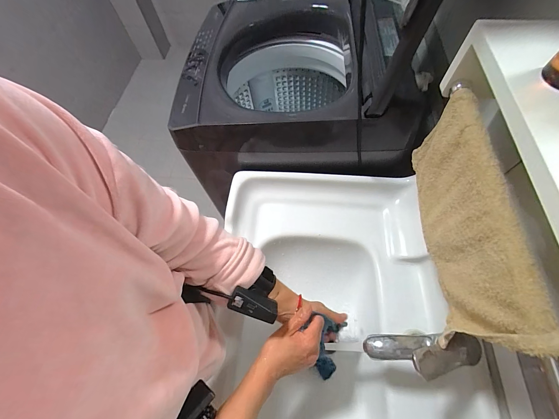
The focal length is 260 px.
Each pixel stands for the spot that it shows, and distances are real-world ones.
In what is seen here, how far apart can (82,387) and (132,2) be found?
92.25 inches

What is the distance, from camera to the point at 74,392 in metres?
0.200

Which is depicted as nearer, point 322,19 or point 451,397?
point 451,397

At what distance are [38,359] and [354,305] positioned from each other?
0.583m

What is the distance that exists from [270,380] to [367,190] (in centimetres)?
43.5

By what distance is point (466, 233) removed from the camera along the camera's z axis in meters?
0.313

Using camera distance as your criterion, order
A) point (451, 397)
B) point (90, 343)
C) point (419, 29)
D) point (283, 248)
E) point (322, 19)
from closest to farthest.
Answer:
1. point (90, 343)
2. point (419, 29)
3. point (451, 397)
4. point (283, 248)
5. point (322, 19)

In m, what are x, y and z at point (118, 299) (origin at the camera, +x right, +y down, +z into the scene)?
(-0.144, 0.080, 0.240)

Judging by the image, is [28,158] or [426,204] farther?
[426,204]

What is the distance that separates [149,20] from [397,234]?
2344 millimetres

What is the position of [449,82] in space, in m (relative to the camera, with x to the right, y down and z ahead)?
(0.245, -0.184, 0.360)

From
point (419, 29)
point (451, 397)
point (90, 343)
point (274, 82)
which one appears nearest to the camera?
point (90, 343)

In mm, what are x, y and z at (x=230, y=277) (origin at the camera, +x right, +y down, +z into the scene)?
(-70, 98, 380)

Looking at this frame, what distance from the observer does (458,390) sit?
44.2 centimetres

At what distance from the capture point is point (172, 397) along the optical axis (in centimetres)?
26.9

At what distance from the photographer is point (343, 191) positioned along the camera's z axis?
62.4 centimetres

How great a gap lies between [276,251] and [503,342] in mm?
445

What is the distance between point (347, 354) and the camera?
0.593m

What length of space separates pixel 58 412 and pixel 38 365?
0.116 ft

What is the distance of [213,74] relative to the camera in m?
0.633

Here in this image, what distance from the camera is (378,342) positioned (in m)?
0.405

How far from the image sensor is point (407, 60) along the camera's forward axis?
0.407 meters
